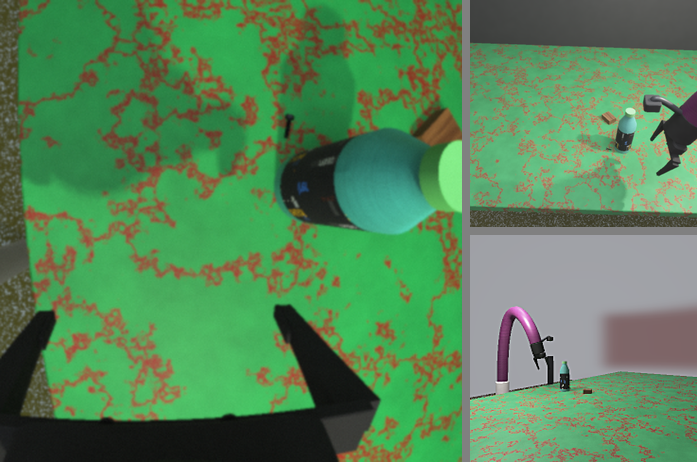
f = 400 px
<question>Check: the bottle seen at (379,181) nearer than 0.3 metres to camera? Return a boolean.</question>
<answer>true</answer>
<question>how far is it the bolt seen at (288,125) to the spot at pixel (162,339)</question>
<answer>approximately 0.196 metres</answer>
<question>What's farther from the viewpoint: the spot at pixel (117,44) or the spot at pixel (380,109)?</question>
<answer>the spot at pixel (380,109)</answer>
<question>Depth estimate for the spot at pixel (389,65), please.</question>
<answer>approximately 0.329 metres</answer>
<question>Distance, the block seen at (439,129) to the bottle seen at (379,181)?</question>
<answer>approximately 0.199 metres</answer>
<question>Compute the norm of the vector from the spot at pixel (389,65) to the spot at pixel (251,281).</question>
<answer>approximately 0.236 metres</answer>
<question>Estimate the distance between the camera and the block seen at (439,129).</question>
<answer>approximately 0.322 metres</answer>
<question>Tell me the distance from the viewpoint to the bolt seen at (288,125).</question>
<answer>approximately 0.305 metres</answer>
